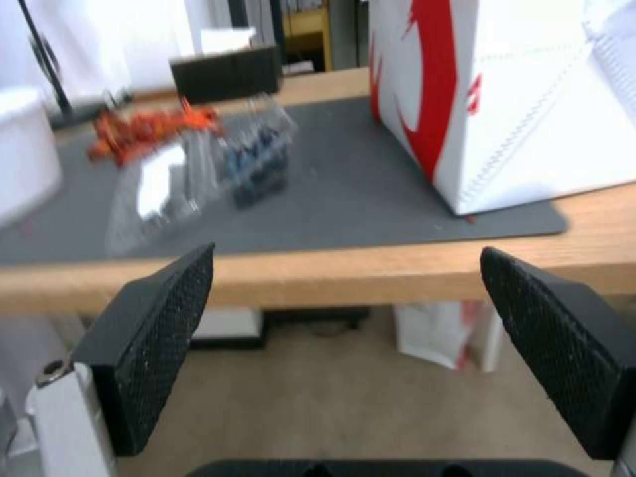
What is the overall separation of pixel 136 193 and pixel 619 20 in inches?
19.38

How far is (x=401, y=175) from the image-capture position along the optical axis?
35.3cm

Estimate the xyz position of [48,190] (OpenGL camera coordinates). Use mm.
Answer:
(-373, 56, -439)

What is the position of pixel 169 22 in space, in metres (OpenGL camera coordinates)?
(-0.365, 0.403, -0.775)

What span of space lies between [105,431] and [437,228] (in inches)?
10.03

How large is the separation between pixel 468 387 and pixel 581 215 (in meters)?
0.916

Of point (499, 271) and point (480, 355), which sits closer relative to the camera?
point (499, 271)

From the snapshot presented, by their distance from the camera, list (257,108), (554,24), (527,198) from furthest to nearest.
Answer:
(257,108), (527,198), (554,24)

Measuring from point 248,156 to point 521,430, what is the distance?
1.018m

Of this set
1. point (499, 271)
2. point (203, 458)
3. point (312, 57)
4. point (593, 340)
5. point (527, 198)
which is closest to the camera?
point (593, 340)

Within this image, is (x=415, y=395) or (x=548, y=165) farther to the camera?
(x=415, y=395)

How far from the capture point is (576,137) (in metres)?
0.261

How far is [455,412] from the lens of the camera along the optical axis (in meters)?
1.004

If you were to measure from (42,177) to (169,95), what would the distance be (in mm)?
469

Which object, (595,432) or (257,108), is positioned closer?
(595,432)

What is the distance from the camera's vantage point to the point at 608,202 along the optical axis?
0.270 m

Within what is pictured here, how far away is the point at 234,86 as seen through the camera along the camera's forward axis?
2.299 ft

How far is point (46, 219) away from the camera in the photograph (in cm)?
39.0

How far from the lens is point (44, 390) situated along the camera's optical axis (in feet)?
0.200

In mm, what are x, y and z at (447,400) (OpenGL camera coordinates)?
(407, -375, -1030)

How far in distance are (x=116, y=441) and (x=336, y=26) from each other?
2742 mm

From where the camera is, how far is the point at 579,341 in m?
0.075

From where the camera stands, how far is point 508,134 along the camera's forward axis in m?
0.252
